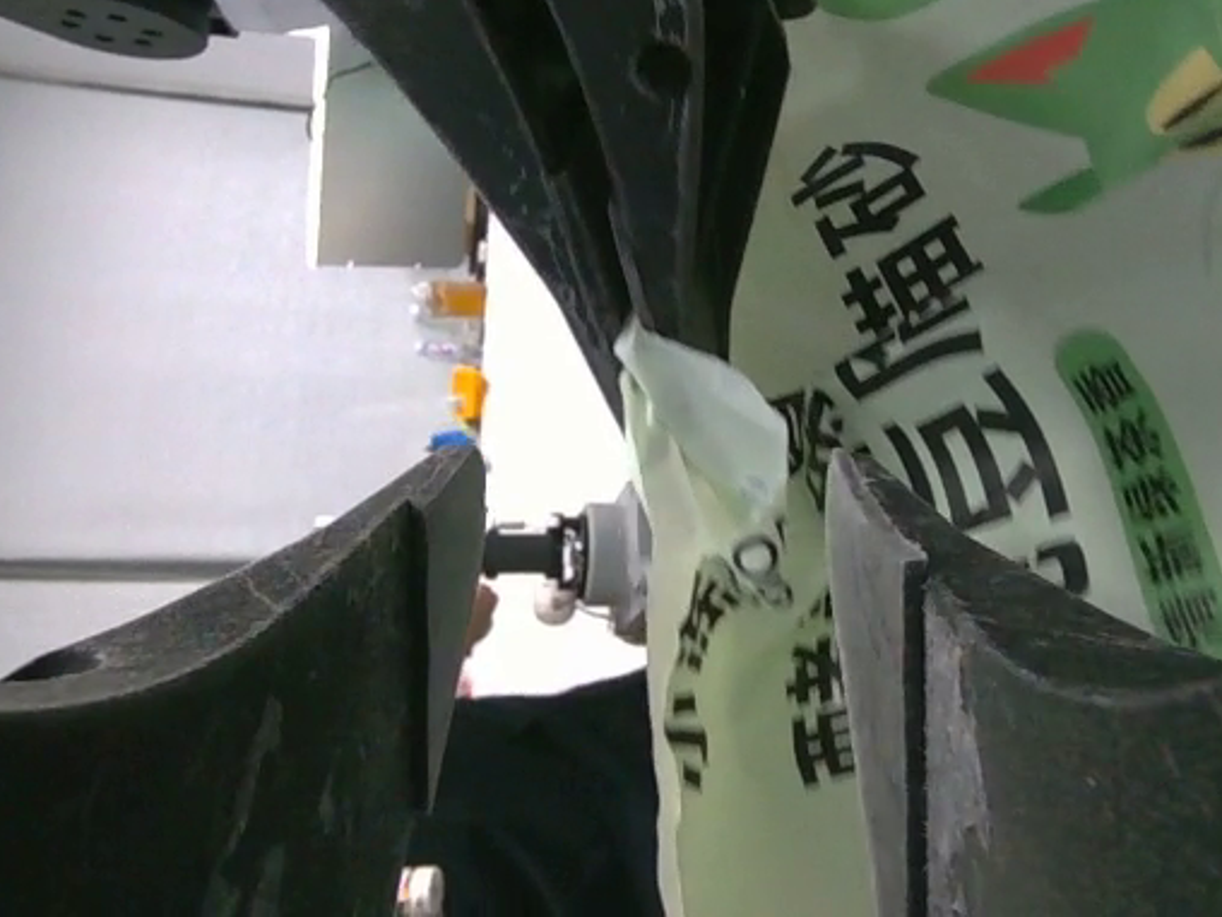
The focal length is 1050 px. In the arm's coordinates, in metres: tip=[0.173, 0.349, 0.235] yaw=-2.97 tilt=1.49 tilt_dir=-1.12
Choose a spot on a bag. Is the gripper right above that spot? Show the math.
Bag: at (1220, 277)
Going straight down, the gripper lands at: (997, 492)
Error right in the image: about 0.026 m
Error up in the image: about 0.028 m
Image right, in the arm's axes = (cos(yaw), sin(yaw)) = (cos(-2.97), sin(-2.97)) = (-0.985, -0.171)
Image up, in the arm's axes = (-sin(yaw), cos(yaw)) = (0.171, -0.985)
Move = error right * image right + error up * image up = 0.026 * (-0.985, -0.171) + 0.028 * (0.171, -0.985) = (-0.021, -0.032) m
Goal = tip + move = (0.173, 0.349) + (-0.021, -0.032) = (0.152, 0.317) m
Distance to move = sqrt((-0.021)^2 + (-0.032)^2) = 0.038 m
Lined up (within 0.02 m)? 0.038 >= 0.02, so no
